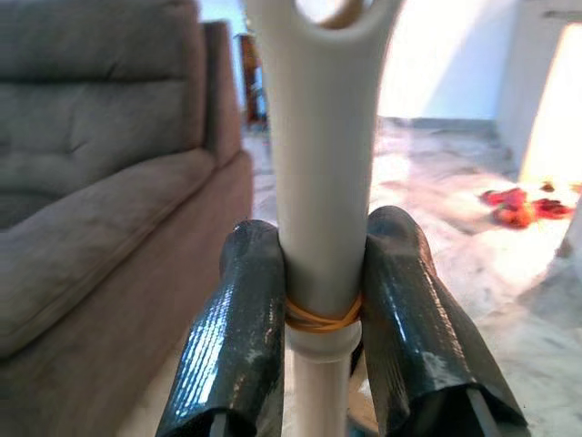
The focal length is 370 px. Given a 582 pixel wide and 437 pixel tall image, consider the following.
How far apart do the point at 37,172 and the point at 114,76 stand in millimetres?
353

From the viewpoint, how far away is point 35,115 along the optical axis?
1.00m

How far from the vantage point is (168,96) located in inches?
35.39

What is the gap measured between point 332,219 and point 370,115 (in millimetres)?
21

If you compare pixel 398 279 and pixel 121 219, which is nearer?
pixel 398 279

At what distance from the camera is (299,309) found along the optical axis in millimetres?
90

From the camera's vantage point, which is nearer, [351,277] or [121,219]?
[351,277]

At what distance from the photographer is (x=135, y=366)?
832 mm

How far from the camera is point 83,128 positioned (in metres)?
0.95

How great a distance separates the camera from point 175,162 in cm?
90.6

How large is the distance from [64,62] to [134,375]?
782mm

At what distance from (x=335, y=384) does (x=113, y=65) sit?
994mm

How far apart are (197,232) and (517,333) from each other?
0.95m

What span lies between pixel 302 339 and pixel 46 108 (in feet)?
3.77

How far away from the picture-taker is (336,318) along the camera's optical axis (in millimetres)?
90

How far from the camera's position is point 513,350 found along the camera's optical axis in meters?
1.02

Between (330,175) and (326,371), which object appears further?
(326,371)

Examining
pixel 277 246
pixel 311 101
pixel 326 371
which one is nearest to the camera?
pixel 311 101

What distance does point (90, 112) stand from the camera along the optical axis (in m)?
0.94

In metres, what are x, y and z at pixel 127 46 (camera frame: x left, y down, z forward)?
(0.387, -0.402, 0.876)

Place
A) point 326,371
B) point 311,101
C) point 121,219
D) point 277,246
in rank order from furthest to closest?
point 121,219
point 326,371
point 277,246
point 311,101

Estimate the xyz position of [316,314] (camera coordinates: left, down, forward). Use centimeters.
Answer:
(-0.6, 2.3, 8.9)

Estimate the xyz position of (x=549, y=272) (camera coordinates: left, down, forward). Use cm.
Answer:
(-91.2, 19.6, 130.4)
